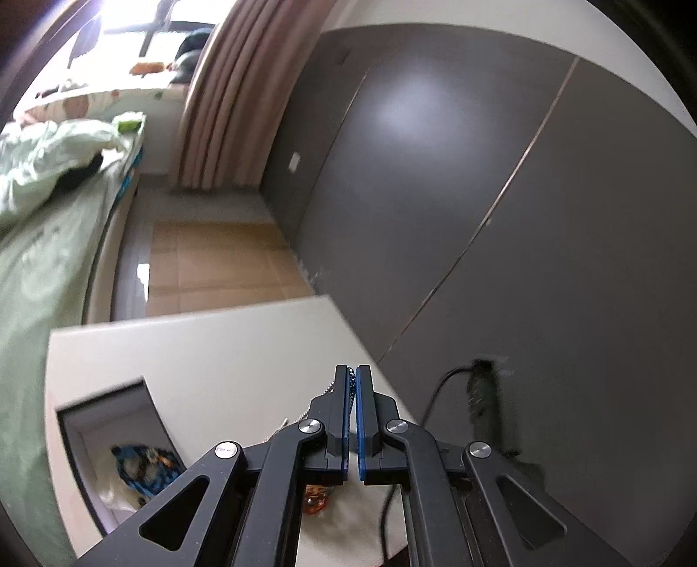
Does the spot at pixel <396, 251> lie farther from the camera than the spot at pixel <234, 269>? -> No.
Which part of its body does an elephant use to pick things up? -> Its trunk
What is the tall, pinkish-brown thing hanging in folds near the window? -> It is a long curtain.
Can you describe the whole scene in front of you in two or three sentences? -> My gripper is reaching over a white table that holds an open box with patterned blue material inside, and a thin chain-like item is at my fingertips. A large dark grey panelled surface fills the right side, with a black cable and a dark device in front of it. On the left is a bed with rumpled pale green bedding, and behind it are a long pinkish-brown curtain and a bright window.
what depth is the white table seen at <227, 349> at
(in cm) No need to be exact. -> 29 centimetres.
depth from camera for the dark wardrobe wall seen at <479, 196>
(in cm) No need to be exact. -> 54 centimetres.
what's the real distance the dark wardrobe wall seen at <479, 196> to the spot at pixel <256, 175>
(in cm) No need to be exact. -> 139 centimetres.
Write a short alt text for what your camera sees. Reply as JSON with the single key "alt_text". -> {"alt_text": "A robot gripper over a white table with an open box, beside a bed and a dark panelled surface in a bedroom."}
